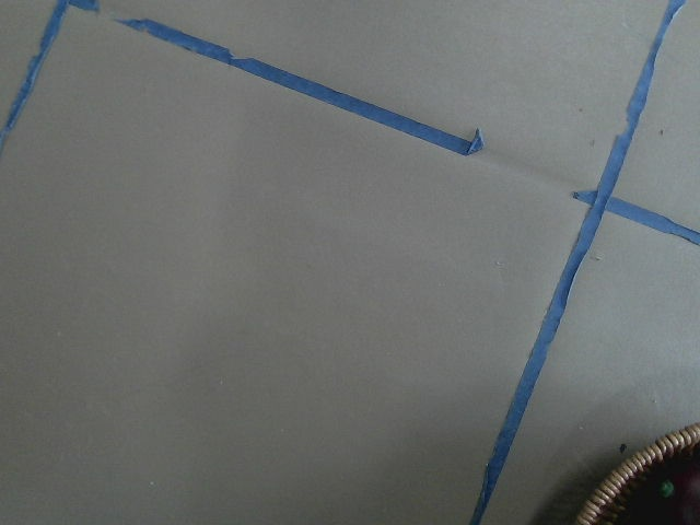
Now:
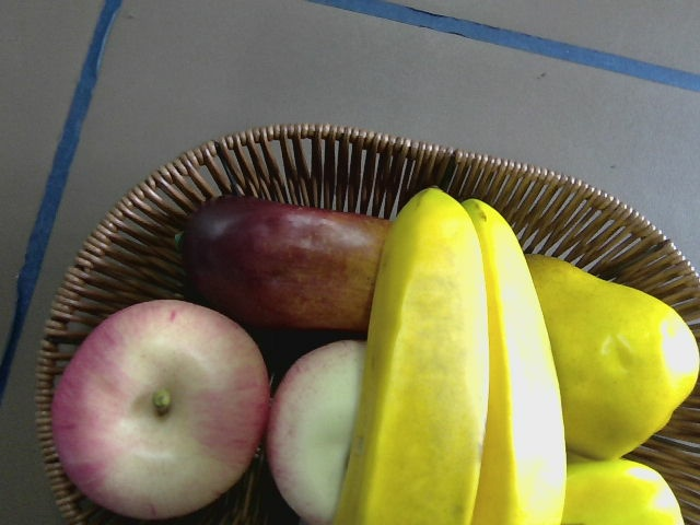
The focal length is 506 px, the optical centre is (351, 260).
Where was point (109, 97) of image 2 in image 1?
[572, 327]
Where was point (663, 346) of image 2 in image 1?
out of view
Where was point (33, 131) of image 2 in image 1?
[507, 345]
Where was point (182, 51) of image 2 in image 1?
[635, 296]
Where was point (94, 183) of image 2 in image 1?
[552, 397]
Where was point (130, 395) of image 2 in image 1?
out of view
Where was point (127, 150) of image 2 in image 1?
[582, 373]
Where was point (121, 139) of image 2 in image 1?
[578, 363]
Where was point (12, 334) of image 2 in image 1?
[476, 508]
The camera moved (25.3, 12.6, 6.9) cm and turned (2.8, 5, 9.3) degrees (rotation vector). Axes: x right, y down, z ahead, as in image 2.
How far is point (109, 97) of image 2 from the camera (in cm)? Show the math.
Same point in image 1: (572, 327)
Lens distortion: small
Corrected for the turn = (572, 327) rotated by (-2.8, -5, -9.3) degrees = (532, 317)
Shift in x = 532 - 109 = 423 px
Pixels from centre = 532 - 351 = 181 px
Depth = (focal length * move right - pixels from centre * move ahead) / shift = (506 * 25.3 - 181 * 6.9) / 423 = (12801.8 - 1248.9) / 423 = 11552.9 / 423 = 27.3 cm
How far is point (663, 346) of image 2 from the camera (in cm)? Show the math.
Same point in image 1: out of view, so can't triangulate
Estimated depth ~ 19.6 cm
